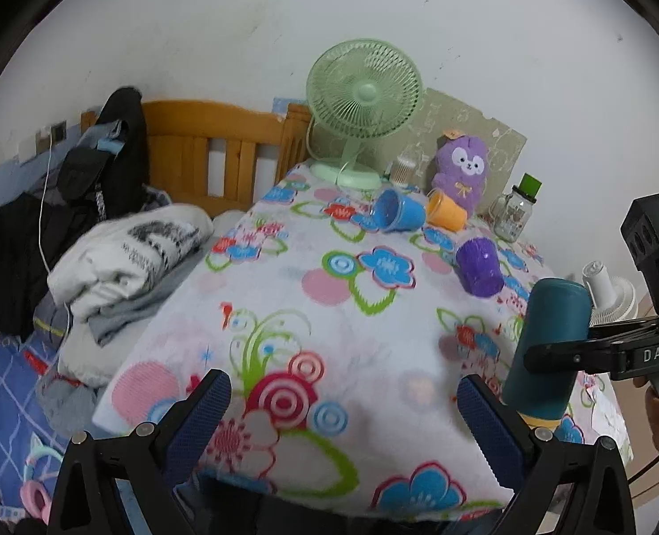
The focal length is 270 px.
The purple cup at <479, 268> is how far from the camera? About 34.6 centimeters.
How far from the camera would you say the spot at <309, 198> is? About 49.2 centimeters.
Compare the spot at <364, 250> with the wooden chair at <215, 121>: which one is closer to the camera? The spot at <364, 250>.
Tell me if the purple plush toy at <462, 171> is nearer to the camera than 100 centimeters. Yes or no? Yes.
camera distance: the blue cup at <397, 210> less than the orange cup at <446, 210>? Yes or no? Yes.
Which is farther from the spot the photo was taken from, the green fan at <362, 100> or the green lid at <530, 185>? The green lid.
